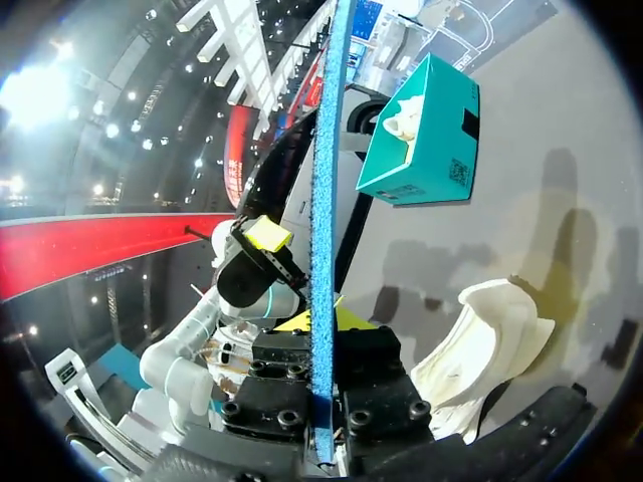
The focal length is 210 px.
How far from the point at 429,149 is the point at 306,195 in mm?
2300

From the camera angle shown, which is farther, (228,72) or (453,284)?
(228,72)

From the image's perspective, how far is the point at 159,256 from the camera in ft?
15.362

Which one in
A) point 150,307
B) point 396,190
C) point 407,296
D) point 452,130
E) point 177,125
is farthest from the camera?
point 150,307

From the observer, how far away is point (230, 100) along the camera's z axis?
17.125ft

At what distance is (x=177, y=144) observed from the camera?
4.346 metres

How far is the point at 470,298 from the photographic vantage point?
0.144 m

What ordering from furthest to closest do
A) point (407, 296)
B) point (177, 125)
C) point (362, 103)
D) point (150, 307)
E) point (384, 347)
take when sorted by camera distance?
point (150, 307), point (177, 125), point (362, 103), point (407, 296), point (384, 347)

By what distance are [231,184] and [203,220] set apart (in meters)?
1.408

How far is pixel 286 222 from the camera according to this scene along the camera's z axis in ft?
8.574

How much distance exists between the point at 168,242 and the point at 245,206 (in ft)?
13.954

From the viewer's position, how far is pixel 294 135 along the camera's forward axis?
2.476 m

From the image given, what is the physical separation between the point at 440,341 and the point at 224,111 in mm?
7055

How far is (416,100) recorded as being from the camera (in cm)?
42.7

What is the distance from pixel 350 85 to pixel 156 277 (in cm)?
669.1

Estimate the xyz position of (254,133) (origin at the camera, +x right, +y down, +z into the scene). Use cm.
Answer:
(-215.9, -296.9, 570.1)

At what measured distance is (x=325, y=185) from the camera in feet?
0.208

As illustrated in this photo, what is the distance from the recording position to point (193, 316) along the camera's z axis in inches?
18.31

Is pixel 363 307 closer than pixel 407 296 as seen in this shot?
No

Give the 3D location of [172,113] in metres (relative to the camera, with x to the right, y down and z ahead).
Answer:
(-4.000, -3.054, 3.827)

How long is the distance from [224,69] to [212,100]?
107.5cm

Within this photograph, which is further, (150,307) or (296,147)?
(150,307)

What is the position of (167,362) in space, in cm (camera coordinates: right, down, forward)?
(-37.3, 30.7, 32.3)
